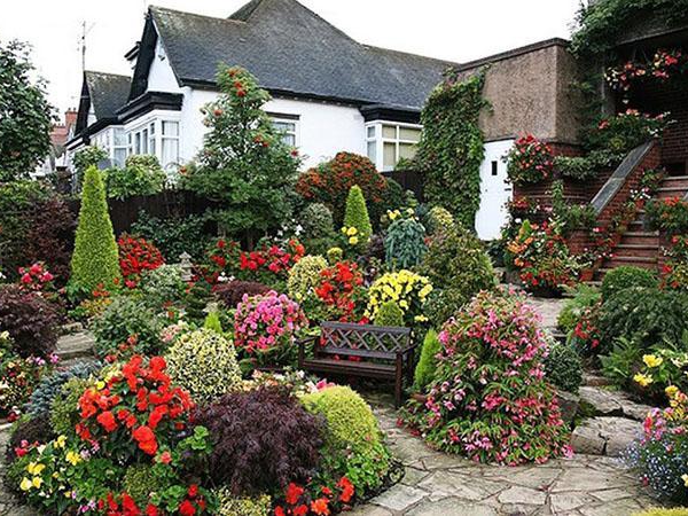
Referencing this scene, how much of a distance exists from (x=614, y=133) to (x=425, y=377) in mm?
9427

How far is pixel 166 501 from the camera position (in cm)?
340

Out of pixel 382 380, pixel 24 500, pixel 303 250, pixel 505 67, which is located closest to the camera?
pixel 24 500

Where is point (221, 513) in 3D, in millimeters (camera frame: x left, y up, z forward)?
(705, -1470, 3442)

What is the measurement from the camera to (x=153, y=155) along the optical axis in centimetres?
1541

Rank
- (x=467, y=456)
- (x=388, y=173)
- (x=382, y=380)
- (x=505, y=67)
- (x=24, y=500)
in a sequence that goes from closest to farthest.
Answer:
(x=24, y=500)
(x=467, y=456)
(x=382, y=380)
(x=505, y=67)
(x=388, y=173)

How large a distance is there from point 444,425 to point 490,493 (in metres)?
0.94

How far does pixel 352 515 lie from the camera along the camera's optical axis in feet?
12.0

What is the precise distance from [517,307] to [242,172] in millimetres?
7961

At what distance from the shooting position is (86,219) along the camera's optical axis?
937 centimetres

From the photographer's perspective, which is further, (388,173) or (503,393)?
(388,173)

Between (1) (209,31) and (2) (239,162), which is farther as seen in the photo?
(1) (209,31)

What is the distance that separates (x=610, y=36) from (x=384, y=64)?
10.7m

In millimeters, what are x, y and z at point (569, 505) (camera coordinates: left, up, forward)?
(-1391, -1529, 3805)

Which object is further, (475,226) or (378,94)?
(378,94)

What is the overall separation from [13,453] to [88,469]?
0.99 m

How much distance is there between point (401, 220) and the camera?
7.83 m

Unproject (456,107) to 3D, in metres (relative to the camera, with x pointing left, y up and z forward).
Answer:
(-2.66, 3.57, 14.41)

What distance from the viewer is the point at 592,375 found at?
639 cm

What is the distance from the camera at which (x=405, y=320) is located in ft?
21.3

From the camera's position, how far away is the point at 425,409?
513cm

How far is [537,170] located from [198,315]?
809 centimetres

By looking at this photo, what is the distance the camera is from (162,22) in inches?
676
